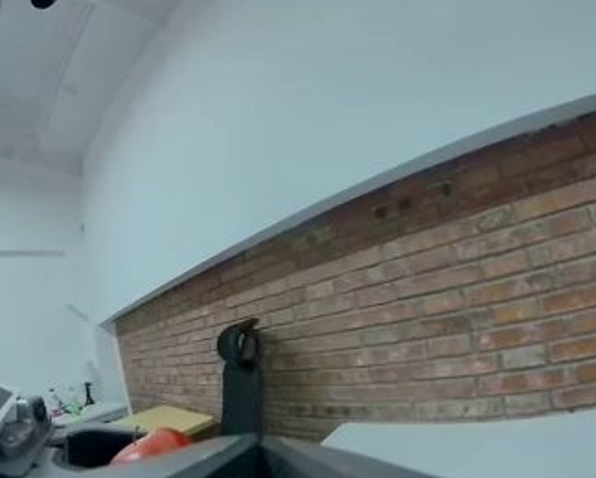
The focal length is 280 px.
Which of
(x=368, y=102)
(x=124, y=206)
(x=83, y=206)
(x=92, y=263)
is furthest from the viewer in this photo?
(x=83, y=206)

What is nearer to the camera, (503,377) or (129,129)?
(503,377)

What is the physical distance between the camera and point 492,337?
0.614 metres

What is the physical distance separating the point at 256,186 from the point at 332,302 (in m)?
0.470

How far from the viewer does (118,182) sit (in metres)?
1.744

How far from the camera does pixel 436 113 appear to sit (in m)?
0.658

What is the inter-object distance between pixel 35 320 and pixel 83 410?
78.3cm

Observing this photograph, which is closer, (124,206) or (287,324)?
(287,324)

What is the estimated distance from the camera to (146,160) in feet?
4.985

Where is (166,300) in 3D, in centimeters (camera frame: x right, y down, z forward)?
(-76.5, 33.7, 148.4)

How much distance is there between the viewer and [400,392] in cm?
71.5

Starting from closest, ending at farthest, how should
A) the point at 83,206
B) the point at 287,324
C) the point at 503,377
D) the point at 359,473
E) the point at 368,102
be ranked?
1. the point at 359,473
2. the point at 503,377
3. the point at 368,102
4. the point at 287,324
5. the point at 83,206

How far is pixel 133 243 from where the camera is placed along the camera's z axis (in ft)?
4.941

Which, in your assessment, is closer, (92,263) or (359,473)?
(359,473)

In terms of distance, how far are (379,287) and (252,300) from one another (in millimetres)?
525

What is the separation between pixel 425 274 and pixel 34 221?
8.945ft

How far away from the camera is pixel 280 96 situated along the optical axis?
3.159 feet

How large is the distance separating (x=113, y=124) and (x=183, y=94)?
1106 millimetres

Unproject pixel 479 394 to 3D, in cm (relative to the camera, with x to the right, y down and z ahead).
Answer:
(49.4, 38.5, 59.7)

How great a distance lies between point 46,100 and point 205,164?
6.056 ft

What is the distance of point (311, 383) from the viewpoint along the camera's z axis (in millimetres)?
884

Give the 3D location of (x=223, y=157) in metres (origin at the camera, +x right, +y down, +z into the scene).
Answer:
(-0.290, -0.332, 1.099)

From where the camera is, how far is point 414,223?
787 millimetres
